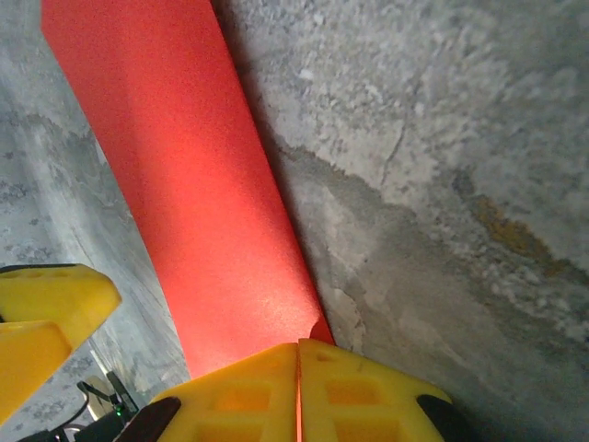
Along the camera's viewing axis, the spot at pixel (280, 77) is 71 mm out.
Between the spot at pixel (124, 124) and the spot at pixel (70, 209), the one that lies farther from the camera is the spot at pixel (70, 209).
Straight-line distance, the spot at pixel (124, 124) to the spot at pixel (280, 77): 81 mm.
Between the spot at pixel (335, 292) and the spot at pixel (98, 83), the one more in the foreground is the spot at pixel (335, 292).
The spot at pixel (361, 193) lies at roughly 64 mm from the camera.
